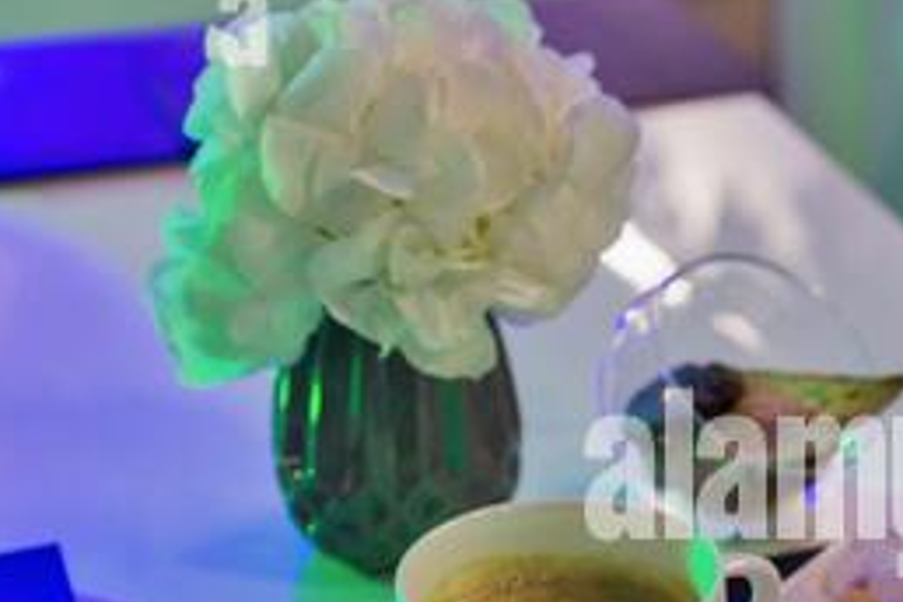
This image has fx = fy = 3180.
How far do you reckon the green glass vase at (386, 446) is from pixel (736, 484)? Answer in mm. roughly 136 millimetres
depth of the green glass vase at (386, 446)
Answer in mm. roughly 1116 millimetres
In this picture, how far from the camera is pixel (152, 453)? Answer in mm. roughly 1248 millimetres
